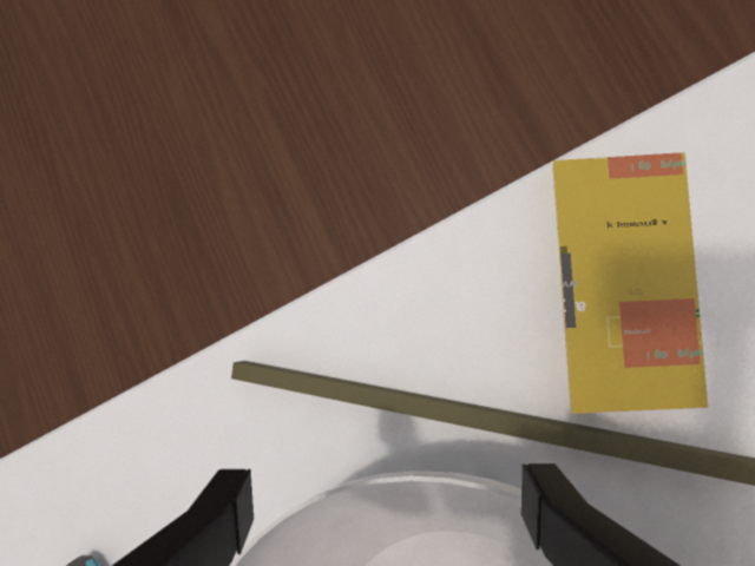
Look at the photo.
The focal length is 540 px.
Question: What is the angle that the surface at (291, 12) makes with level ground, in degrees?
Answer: 0 deg.

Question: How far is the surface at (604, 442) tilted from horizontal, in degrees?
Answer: 0 deg.

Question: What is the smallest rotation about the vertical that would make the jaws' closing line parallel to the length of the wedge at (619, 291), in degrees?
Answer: 88 deg.

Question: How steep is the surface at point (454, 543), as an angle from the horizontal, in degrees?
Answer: 0 deg.

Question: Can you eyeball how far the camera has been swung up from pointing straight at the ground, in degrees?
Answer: 17 deg.

